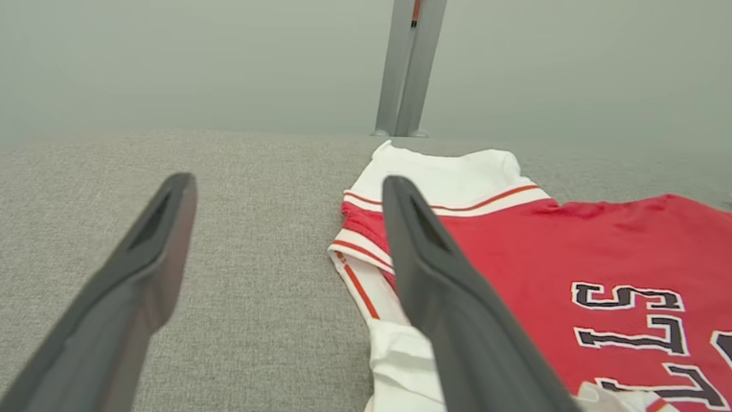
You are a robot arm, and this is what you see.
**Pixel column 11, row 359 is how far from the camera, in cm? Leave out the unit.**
21.5

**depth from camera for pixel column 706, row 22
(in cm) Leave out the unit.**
82.5

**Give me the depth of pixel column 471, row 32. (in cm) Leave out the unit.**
75.9

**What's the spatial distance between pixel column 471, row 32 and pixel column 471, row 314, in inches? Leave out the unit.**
29.8

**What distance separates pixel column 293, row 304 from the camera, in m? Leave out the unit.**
0.275

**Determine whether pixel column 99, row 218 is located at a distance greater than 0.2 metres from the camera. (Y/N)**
Y

